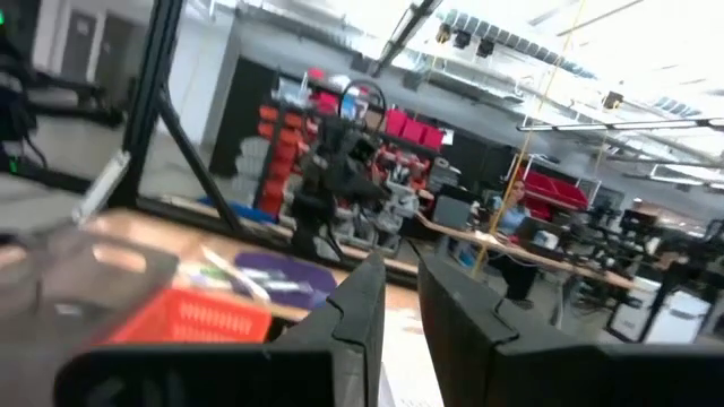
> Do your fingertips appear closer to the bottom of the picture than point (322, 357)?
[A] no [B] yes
[A] no
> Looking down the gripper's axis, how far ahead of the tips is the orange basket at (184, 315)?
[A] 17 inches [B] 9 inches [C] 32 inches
[B] 9 inches
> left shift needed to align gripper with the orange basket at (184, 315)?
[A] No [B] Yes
[B] Yes
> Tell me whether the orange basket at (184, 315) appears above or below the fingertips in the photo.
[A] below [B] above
[A] below
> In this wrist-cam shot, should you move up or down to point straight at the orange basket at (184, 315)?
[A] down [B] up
[A] down
